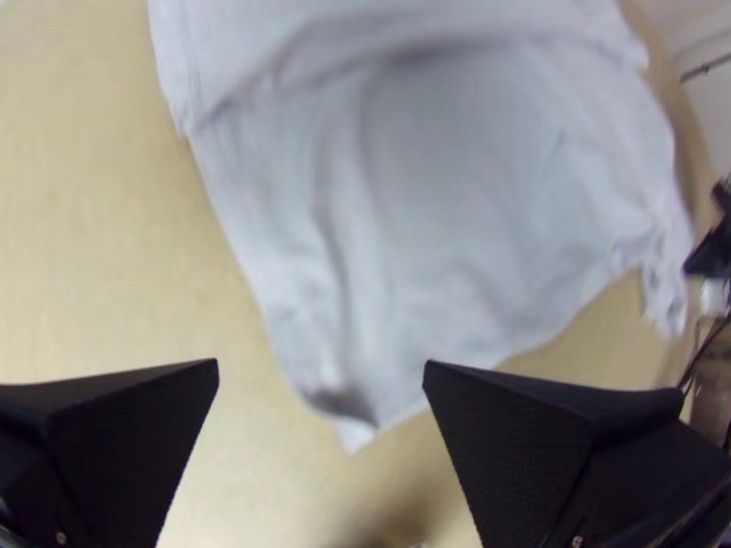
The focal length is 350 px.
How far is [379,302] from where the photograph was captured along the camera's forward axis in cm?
22.7

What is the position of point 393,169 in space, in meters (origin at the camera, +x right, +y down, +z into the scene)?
(0.020, -0.071, 0.232)

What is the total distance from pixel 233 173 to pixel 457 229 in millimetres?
157

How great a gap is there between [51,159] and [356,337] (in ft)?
0.841

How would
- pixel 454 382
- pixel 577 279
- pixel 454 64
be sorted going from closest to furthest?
1. pixel 454 382
2. pixel 454 64
3. pixel 577 279

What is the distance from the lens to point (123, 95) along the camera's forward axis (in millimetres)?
181

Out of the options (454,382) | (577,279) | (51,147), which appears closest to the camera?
(454,382)

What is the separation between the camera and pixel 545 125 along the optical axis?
0.910ft

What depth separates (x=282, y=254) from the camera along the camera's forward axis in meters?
0.211

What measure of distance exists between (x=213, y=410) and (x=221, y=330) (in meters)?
0.054

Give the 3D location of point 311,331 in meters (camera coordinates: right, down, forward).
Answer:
(-0.033, 0.036, 0.214)

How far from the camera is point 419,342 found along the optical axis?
23.4 centimetres

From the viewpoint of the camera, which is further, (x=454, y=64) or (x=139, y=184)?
(x=454, y=64)

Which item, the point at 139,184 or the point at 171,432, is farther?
the point at 139,184

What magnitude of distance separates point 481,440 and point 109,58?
1.049 ft

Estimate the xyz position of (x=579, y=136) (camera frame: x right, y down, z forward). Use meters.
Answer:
(0.225, -0.139, 0.292)

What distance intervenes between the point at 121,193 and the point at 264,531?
260 millimetres

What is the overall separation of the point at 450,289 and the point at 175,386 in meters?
0.199

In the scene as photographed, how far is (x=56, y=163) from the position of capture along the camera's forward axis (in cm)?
16.7

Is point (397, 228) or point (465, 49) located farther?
point (465, 49)

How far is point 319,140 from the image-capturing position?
219 mm

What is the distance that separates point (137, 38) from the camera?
0.182 metres

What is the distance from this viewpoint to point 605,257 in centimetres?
29.4
